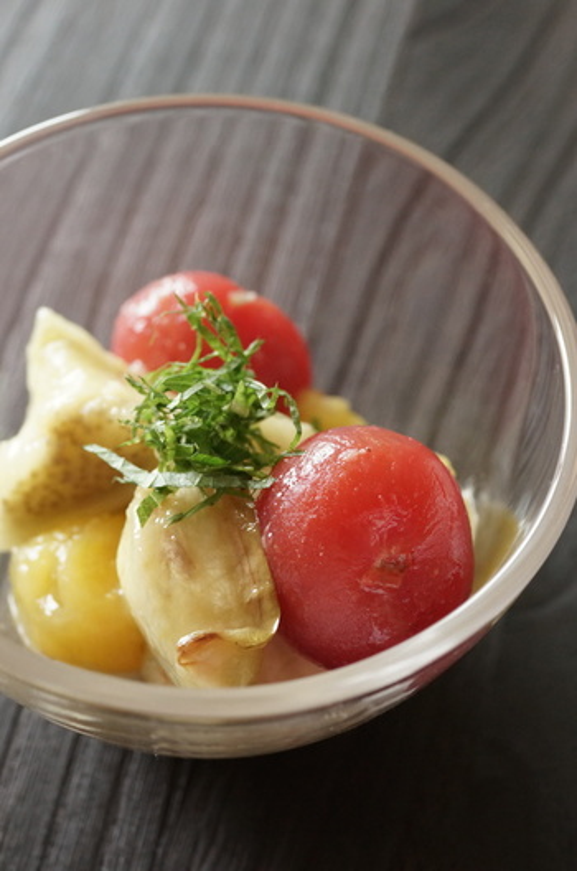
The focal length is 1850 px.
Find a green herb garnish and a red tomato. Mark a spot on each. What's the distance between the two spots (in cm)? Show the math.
Green herb garnish: pixel (203, 419), depth ≈ 30.5 cm
Red tomato: pixel (363, 541), depth ≈ 29.4 cm
Offset across the image ≈ 3.2 cm
Depth offset = 30.5 − 29.4 = 1.1 cm
Straight-line distance = √(offset across the image² + depth offset²) = √(3.2² + 1.1²) = 3.4 cm
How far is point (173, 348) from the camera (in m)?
0.35
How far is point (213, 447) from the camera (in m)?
0.30
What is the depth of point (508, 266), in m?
0.34
